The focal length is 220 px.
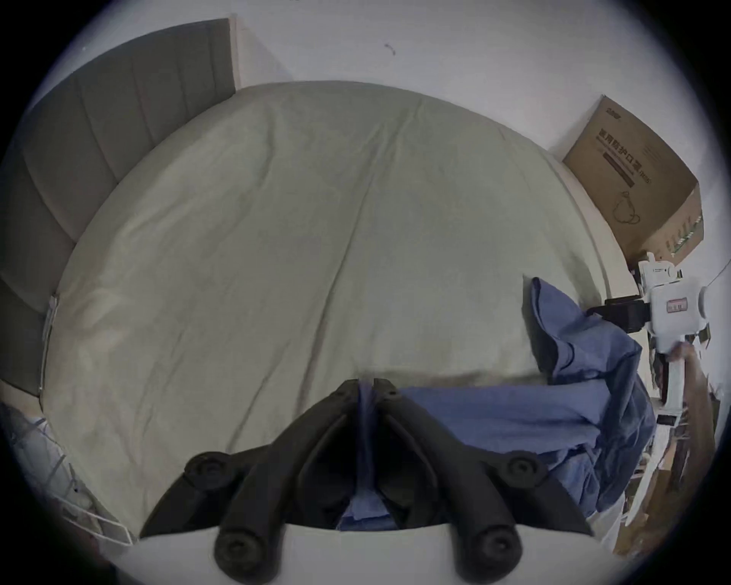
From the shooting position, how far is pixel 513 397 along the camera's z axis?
138 millimetres

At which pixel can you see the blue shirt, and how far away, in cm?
(514, 419), 13.3 cm

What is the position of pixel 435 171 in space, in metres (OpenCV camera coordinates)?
(0.098, -0.172, 0.263)

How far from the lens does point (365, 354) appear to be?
0.472 ft

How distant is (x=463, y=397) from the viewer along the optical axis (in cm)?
13.7

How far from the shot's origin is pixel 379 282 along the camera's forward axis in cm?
17.0

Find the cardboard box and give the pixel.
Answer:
(633, 174)

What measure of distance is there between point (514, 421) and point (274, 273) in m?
0.234

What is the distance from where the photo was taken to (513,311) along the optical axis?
0.176m

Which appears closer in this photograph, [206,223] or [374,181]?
[206,223]

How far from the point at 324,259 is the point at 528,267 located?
0.751 ft

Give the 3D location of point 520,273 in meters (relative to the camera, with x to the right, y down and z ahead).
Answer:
(0.172, -0.023, 0.200)

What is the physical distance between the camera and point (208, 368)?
0.123 metres

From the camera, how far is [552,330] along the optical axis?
0.163 metres

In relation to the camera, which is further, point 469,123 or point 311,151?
point 469,123

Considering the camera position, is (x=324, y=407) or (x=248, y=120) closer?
(x=324, y=407)

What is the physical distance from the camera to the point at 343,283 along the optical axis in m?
0.165

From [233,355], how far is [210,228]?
0.436 ft

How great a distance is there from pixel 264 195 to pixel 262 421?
0.209 meters
